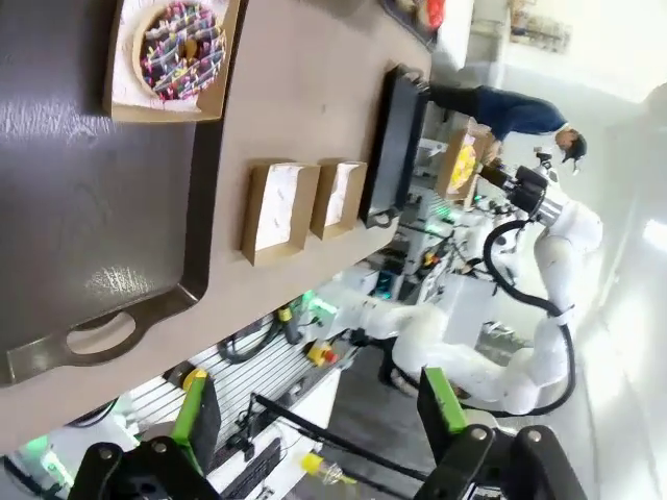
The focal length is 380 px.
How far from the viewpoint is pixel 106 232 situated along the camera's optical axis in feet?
1.046

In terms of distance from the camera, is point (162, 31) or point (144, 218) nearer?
point (162, 31)

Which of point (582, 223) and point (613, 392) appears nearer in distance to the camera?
point (582, 223)

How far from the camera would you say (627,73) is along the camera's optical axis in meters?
2.818

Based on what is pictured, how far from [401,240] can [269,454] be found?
2.082 metres

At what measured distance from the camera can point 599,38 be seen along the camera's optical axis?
2.904 m

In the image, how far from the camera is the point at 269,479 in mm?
1109

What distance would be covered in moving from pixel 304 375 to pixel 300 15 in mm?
1146

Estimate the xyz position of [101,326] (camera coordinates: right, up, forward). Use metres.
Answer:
(-0.235, -0.072, 0.341)

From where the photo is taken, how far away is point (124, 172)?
31.6 centimetres

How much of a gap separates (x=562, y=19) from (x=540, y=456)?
4.885 metres

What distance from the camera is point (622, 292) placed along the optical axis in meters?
2.625

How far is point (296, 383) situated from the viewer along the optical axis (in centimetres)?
126.8

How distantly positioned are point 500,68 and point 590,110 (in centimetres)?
113.8

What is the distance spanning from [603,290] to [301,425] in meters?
3.588

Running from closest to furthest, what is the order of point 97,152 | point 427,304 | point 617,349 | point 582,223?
point 97,152 < point 582,223 < point 427,304 < point 617,349

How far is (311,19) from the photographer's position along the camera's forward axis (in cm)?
48.3

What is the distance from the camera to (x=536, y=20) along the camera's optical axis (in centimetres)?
328.2

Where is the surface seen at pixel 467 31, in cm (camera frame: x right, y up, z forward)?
(65.5, 105.4, 146.2)

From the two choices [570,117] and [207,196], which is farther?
[570,117]

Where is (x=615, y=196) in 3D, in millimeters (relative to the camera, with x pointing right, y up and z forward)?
(3197, 677, 3294)

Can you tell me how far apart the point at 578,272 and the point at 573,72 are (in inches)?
149.30

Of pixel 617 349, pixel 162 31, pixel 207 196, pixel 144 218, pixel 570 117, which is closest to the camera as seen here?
pixel 162 31
